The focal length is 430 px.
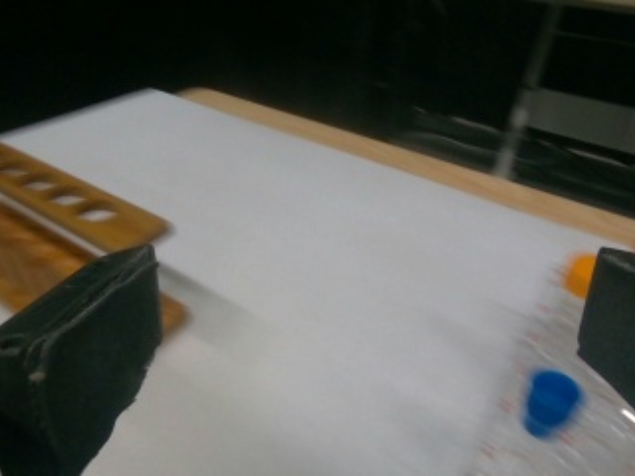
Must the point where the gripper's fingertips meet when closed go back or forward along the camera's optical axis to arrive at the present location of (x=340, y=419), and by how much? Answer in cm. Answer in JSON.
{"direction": "forward", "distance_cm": 13.8}

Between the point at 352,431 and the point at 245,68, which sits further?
the point at 245,68

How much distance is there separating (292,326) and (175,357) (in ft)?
0.263

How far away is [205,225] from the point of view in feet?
1.311

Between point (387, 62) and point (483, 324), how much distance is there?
160.6 centimetres

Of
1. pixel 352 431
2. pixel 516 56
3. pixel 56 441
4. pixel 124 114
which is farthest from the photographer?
pixel 516 56

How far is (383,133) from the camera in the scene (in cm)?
179.1

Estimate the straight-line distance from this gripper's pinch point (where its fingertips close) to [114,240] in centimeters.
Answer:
17.6

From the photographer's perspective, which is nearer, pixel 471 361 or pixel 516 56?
pixel 471 361

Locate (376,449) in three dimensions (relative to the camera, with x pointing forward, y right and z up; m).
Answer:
(0.237, 0.032, -0.117)

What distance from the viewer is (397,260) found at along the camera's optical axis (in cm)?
36.9

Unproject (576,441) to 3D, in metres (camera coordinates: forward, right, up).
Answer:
(0.181, 0.111, -0.087)

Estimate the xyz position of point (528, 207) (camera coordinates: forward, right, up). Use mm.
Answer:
(484, 240, 35)

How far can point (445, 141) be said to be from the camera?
2.016 meters

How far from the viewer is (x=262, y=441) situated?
238mm

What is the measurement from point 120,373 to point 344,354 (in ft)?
0.748

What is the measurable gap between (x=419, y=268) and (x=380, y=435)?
15.5cm

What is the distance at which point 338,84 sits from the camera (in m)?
1.661

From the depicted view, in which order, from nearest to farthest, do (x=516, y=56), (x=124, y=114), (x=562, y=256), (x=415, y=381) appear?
(x=415, y=381), (x=562, y=256), (x=124, y=114), (x=516, y=56)

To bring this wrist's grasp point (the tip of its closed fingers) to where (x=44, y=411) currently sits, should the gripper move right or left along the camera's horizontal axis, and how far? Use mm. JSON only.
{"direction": "left", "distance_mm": 46}

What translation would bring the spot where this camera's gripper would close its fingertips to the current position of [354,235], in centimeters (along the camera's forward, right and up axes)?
(28.4, 2.3, 0.9)

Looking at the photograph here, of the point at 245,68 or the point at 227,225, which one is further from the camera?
the point at 245,68

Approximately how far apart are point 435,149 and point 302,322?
178.7 cm

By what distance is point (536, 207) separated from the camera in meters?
0.485

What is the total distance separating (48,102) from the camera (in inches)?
40.07

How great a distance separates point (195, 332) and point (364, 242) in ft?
0.543

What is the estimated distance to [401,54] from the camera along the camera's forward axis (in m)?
1.707
